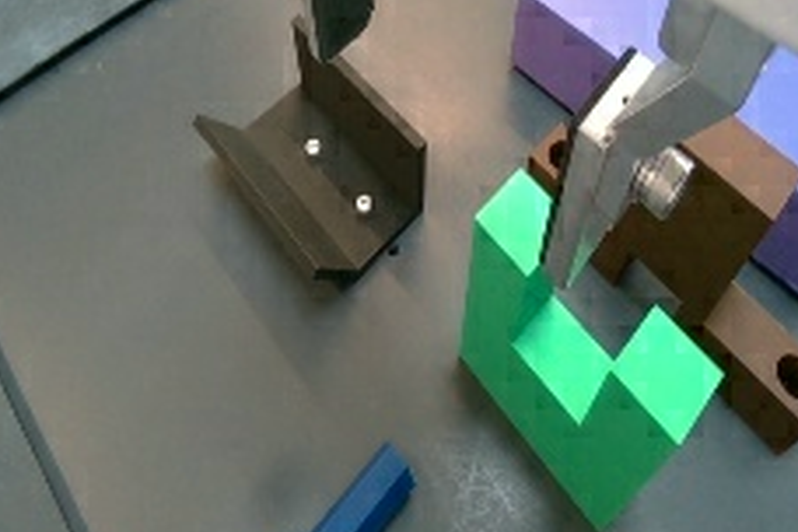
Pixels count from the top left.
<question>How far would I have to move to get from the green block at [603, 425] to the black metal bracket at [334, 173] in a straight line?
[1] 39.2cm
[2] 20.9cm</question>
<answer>2</answer>
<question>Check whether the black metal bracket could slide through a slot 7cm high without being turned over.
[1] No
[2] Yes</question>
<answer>2</answer>
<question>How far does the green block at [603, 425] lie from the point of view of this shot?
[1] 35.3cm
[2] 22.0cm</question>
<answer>2</answer>
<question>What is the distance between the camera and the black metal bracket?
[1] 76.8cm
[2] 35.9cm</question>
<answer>2</answer>
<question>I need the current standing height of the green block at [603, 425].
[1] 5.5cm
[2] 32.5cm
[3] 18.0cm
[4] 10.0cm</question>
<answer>4</answer>
